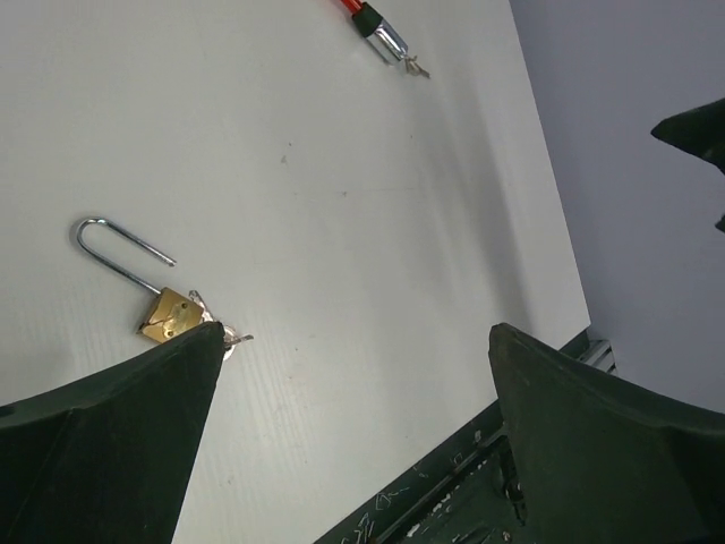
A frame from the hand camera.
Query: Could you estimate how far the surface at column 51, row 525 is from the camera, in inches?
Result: 2.8
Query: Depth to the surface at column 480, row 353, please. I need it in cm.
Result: 47.5
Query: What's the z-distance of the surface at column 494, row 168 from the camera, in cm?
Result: 56.9
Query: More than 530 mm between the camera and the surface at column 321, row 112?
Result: No.
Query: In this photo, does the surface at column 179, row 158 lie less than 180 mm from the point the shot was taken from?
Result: No.
